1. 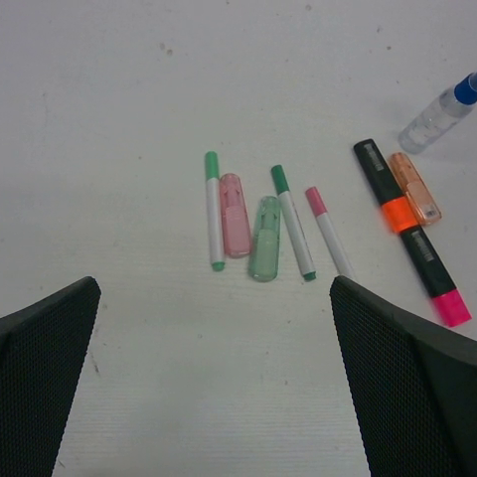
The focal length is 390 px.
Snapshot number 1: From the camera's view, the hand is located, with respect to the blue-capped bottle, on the left.
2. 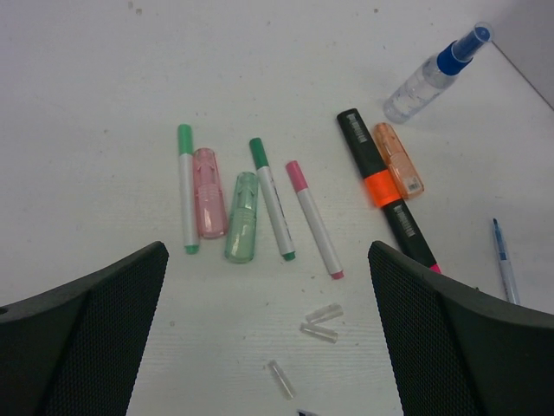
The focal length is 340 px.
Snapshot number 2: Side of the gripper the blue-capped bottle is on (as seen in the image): right
